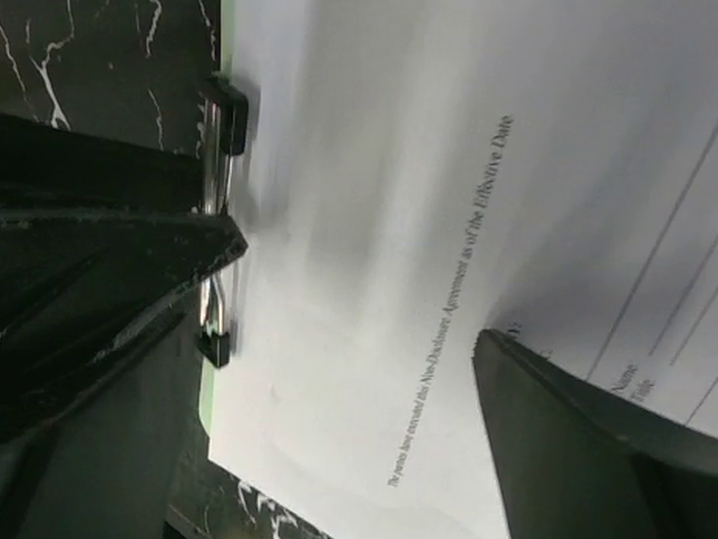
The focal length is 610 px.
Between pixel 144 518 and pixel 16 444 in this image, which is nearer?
pixel 16 444

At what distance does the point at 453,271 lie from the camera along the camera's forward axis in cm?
15.3

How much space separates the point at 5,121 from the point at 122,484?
0.103m

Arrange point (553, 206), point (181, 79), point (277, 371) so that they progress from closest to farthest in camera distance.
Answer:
point (553, 206)
point (181, 79)
point (277, 371)

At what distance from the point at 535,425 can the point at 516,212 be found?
5.1 centimetres

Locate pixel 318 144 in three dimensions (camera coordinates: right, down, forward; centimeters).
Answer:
(-1.1, -3.3, 15.7)

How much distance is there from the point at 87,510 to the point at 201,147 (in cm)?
12.4

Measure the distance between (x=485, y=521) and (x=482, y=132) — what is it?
12.1 cm

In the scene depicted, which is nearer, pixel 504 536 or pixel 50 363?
pixel 50 363

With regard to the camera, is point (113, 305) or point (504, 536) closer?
point (113, 305)

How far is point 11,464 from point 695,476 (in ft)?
0.239

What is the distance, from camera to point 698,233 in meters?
0.120

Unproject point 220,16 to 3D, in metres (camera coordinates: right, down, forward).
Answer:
(-0.037, -0.068, 0.160)

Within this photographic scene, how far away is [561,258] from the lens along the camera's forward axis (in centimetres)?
13.7

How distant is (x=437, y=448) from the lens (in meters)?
0.184

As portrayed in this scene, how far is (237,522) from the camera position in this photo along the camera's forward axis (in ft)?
0.942

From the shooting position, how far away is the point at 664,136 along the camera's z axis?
4.56 inches

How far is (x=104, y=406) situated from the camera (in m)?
0.091

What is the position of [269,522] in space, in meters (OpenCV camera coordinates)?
(-0.040, 0.113, 0.270)

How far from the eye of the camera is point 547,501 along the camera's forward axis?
0.329 ft

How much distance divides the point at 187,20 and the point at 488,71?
9.0cm

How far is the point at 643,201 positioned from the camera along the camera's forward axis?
12.3 cm

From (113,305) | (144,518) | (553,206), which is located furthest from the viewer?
(113,305)
